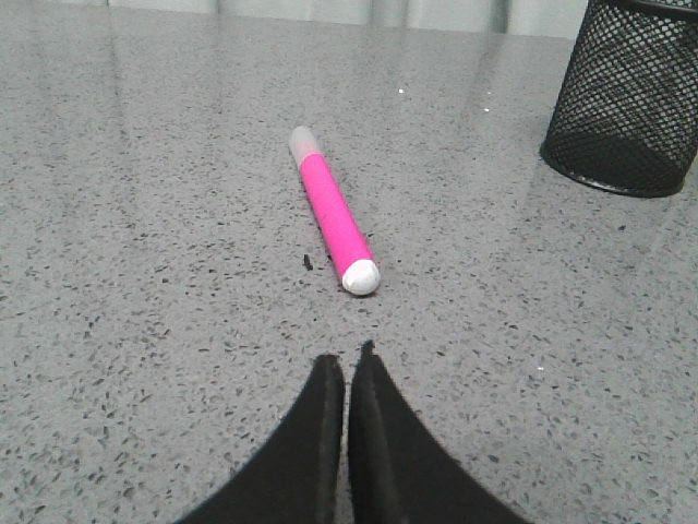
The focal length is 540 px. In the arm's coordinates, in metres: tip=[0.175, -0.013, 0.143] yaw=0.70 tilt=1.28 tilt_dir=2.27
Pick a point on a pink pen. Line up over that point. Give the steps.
Pink pen: pixel (333, 214)
Spot straight below the gripper: (341, 498)
Offset right in the image ≈ -0.005 m
Offset up in the image ≈ 0.122 m
Image right, in the arm's axes = (cos(yaw), sin(yaw)) = (cos(0.70), sin(0.70)) = (0.765, 0.644)
Image up, in the arm's axes = (-sin(yaw), cos(yaw)) = (-0.644, 0.765)
Move = offset right × image right + offset up × image up = -0.005 × (0.765, 0.644) + 0.122 × (-0.644, 0.765) = (-0.082, 0.090) m
Target = tip + move = (0.175, -0.013) + (-0.082, 0.090) = (0.093, 0.077) m
Length of the move = √((-0.082)² + 0.090²) = 0.122 m
Lined up to begin with (within 0.02 m)? 0.122 ≥ 0.02, so no
